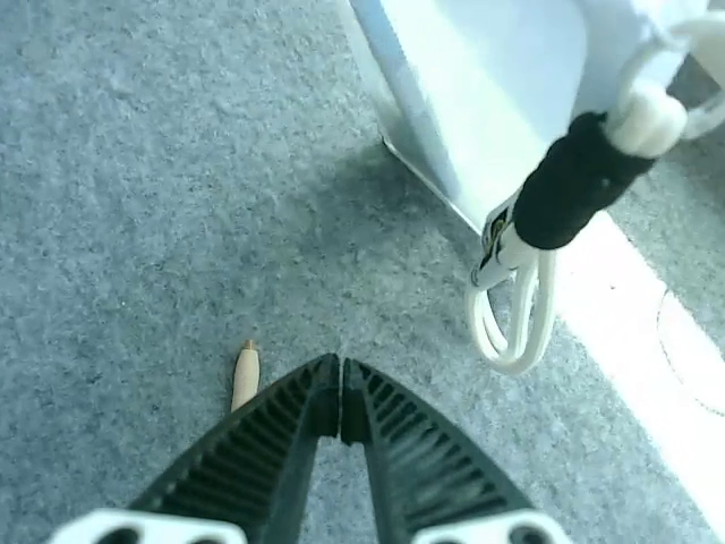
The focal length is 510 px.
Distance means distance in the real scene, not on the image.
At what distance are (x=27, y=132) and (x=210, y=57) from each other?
101 millimetres

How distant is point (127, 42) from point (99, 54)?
17 millimetres

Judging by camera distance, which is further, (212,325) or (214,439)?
(212,325)

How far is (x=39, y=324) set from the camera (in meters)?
0.220

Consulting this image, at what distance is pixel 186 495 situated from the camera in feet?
0.263

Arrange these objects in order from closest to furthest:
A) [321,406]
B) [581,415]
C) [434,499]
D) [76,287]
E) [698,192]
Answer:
[434,499] < [321,406] < [76,287] < [581,415] < [698,192]

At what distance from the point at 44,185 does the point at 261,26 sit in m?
0.152

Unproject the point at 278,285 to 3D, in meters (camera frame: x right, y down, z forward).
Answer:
(-0.049, 0.006, 0.253)

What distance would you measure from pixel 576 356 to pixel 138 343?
0.728ft

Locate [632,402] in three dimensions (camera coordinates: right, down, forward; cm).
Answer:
(13.9, 7.1, 27.9)

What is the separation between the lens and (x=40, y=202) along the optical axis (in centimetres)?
23.9

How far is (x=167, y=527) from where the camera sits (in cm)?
7.1

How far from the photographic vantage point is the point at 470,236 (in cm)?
29.1

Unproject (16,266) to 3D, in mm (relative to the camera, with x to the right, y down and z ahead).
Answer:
(-159, -2, 226)

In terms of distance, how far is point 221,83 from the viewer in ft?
0.936

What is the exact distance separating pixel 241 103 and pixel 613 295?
240 millimetres

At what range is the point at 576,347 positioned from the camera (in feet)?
0.925

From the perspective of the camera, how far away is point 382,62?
0.200m

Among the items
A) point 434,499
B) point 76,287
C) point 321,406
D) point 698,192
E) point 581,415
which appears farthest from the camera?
point 698,192

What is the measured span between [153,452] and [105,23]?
23.0 centimetres

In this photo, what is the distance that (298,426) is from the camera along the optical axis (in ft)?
0.333

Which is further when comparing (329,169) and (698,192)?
(698,192)

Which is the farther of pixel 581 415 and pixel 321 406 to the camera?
pixel 581 415
